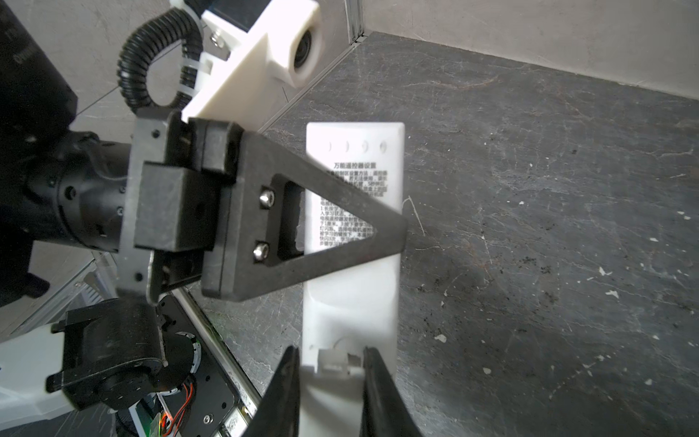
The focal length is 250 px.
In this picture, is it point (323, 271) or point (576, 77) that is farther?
point (576, 77)

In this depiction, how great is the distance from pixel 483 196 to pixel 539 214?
7.1cm

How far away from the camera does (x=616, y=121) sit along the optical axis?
0.41 meters

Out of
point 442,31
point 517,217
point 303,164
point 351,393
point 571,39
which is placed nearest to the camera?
point 351,393

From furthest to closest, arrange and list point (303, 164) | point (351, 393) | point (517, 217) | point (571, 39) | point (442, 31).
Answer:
1. point (442, 31)
2. point (571, 39)
3. point (517, 217)
4. point (303, 164)
5. point (351, 393)

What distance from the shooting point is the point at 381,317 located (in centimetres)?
12.0

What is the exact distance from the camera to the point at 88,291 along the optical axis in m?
0.41

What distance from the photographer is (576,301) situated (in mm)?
300

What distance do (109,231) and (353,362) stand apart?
0.394ft

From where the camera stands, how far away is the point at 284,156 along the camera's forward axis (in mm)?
101

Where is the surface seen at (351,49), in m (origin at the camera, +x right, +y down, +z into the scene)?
(0.003, -0.420, 0.652)

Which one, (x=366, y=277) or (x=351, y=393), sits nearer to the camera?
(x=351, y=393)

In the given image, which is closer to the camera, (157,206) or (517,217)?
(157,206)

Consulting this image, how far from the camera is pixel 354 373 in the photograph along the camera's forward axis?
3.07 inches

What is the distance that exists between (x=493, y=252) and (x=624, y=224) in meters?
0.16

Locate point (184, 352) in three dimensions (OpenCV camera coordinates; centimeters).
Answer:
(-21.7, 16.4, 30.6)

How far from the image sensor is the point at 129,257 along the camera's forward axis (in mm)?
78

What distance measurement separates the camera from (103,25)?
341mm

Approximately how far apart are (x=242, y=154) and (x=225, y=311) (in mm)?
334

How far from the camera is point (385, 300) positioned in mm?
120

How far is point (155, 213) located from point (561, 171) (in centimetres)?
48.7

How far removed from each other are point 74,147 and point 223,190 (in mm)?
75

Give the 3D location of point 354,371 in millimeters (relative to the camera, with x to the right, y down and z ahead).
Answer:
(1, 46, 78)
